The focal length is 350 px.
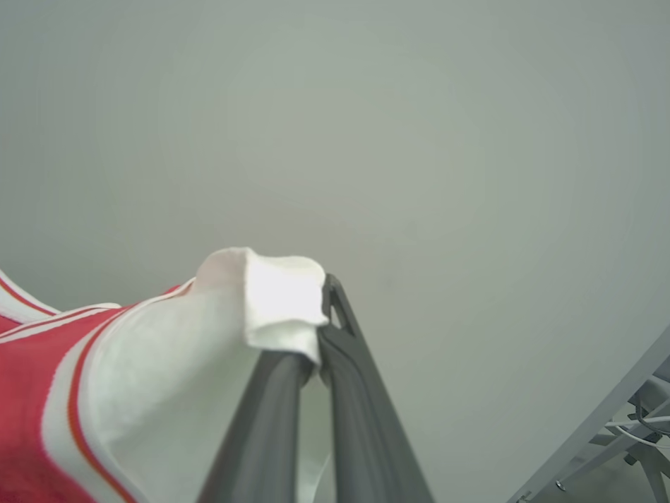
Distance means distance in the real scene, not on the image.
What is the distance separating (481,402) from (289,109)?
503 millimetres

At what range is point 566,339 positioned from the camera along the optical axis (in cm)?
48.1

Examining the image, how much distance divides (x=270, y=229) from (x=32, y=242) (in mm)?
472

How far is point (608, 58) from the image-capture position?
1.276ft

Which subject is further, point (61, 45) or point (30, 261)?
point (30, 261)

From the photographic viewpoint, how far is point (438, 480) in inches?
22.98

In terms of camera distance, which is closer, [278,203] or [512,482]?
[278,203]

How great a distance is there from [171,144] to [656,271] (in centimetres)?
65.5

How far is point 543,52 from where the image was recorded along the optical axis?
398 millimetres

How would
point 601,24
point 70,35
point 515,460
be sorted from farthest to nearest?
point 515,460
point 70,35
point 601,24

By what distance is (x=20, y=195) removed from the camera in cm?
55.8

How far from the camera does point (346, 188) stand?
471 millimetres

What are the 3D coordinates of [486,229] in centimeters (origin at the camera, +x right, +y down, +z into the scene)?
(19.1, -2.8, 45.8)

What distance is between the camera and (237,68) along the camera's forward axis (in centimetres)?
45.1

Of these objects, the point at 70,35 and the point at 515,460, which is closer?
the point at 70,35

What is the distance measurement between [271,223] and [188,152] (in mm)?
161

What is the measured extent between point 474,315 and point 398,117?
283 millimetres

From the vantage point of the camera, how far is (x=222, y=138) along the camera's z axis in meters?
0.477

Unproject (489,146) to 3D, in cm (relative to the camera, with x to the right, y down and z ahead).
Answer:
(18.5, -12.6, 43.2)

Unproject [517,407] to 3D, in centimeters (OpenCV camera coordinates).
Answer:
(26.4, 22.7, 52.4)

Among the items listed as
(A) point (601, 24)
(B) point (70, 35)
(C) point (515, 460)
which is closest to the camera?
(A) point (601, 24)

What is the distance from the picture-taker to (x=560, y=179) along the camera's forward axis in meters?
0.429
